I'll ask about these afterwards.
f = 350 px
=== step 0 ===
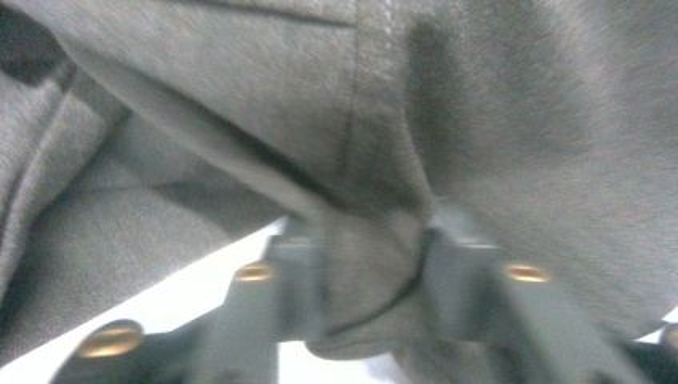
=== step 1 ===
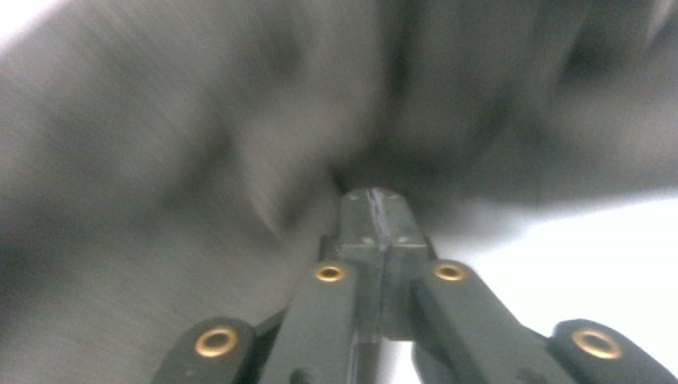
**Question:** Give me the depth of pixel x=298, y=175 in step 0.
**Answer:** 10.6 cm

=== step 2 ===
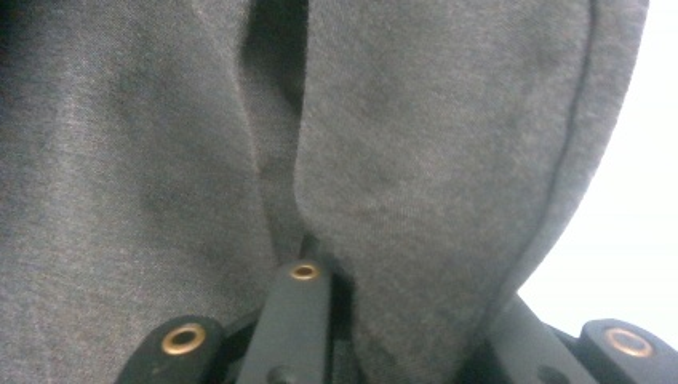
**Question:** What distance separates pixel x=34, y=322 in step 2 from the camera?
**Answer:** 12.6 cm

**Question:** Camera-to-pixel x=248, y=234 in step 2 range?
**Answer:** 14.1 cm

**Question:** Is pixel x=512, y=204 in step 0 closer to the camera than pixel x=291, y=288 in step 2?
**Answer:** Nope

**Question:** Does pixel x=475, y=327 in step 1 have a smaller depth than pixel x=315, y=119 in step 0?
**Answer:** Yep

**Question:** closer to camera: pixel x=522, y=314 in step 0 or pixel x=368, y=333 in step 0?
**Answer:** Pixel x=522, y=314 in step 0

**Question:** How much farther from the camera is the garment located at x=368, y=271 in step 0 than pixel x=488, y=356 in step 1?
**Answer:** 4.1 cm

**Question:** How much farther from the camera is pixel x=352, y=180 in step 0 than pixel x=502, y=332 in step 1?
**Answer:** 4.7 cm

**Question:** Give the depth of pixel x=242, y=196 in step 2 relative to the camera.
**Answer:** 14.5 cm

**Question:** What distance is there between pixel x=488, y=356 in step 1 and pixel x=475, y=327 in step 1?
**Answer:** 0.5 cm

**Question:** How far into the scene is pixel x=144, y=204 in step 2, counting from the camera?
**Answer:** 14.5 cm

